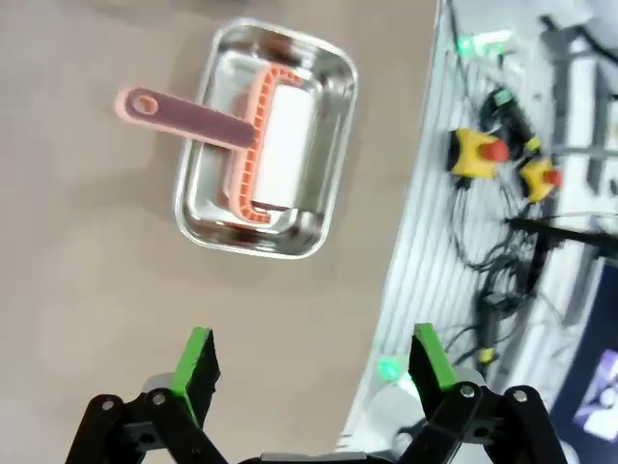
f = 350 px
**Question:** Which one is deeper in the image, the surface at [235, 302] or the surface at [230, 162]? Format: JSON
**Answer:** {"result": "surface at [235, 302]"}

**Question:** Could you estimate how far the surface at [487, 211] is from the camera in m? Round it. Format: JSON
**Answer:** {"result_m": 0.65}

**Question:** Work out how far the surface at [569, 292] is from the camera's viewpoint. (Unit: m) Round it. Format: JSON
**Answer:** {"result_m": 0.80}

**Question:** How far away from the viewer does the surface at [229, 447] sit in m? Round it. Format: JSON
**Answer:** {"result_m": 0.37}

